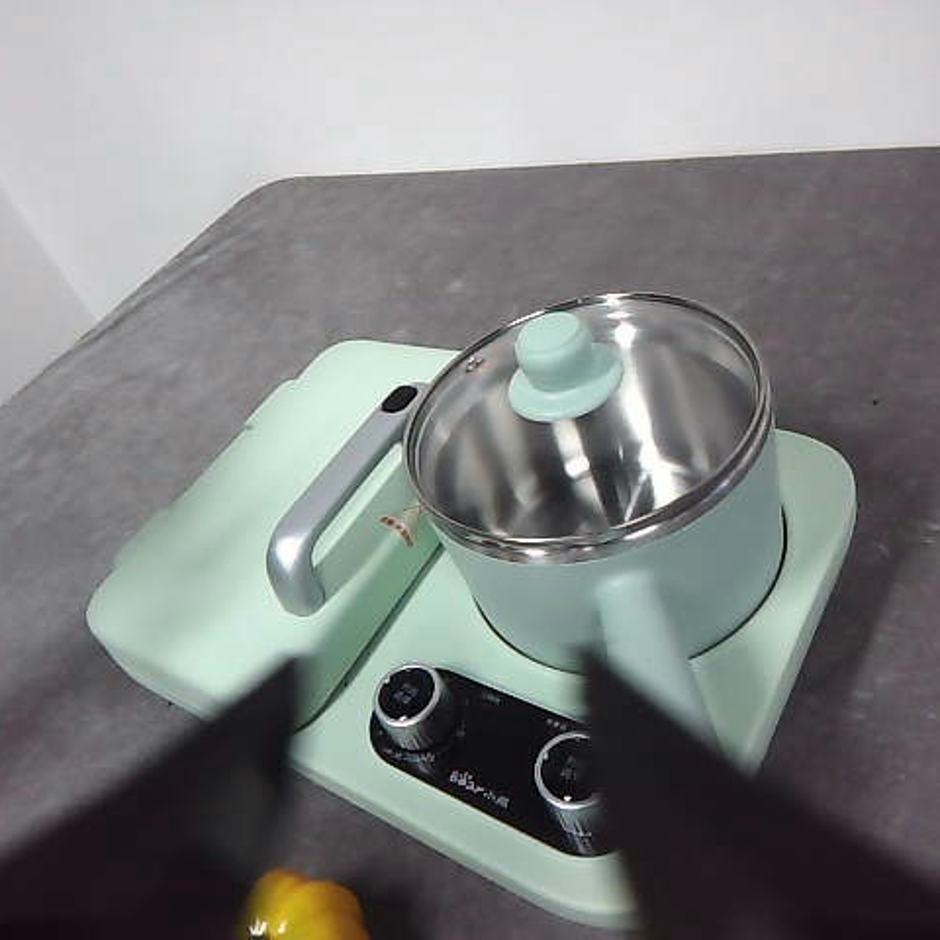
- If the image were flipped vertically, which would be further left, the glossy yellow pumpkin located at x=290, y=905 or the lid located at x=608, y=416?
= the glossy yellow pumpkin
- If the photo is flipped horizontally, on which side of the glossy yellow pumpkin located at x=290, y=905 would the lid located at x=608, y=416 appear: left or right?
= left
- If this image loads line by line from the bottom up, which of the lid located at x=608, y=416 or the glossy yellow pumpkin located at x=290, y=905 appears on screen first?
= the glossy yellow pumpkin
